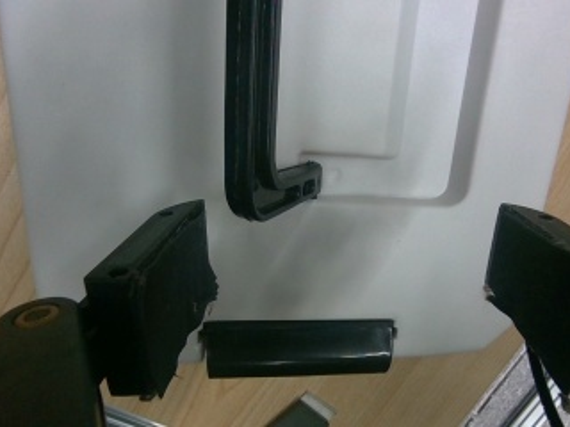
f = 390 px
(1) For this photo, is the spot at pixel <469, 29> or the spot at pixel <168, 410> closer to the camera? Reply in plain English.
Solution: The spot at pixel <469, 29>, by the look of it.
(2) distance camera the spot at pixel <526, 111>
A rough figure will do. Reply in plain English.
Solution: Depth: 0.12 m.
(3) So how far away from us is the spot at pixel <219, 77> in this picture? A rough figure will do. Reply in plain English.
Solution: 0.12 m or so.
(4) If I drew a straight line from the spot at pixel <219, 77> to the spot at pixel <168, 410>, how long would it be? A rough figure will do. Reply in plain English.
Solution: It's about 0.14 m.
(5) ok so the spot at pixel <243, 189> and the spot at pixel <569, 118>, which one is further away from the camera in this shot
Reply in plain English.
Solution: The spot at pixel <569, 118> lies farther out.
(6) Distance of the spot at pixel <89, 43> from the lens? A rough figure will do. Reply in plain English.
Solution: It's roughly 0.11 m from the lens.
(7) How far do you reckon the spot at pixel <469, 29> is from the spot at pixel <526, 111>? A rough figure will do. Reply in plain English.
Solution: About 0.03 m.
